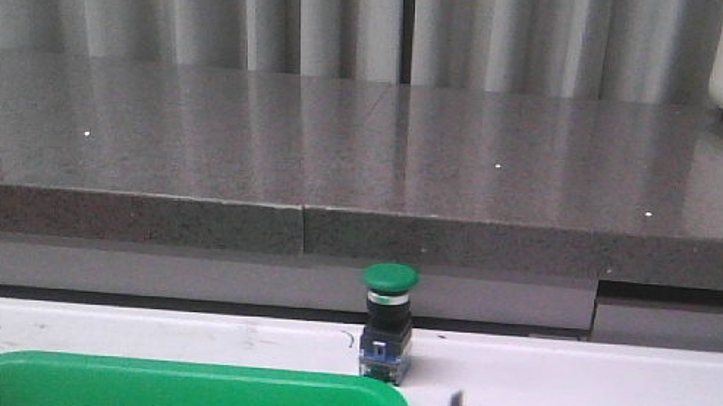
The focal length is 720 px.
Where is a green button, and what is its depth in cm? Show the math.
Position in the image: (392, 277)
Edges: (364, 278), (417, 278)
Size in pixels = 417 - 364 = 53 px
True size ~ 3.5 cm
Distance from the camera = focal length * true size / size in pixels = 720 * 3.5 / 53 = 47.5 cm
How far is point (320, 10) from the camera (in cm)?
107.2
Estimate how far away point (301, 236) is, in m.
0.53
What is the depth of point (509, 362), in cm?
53.0
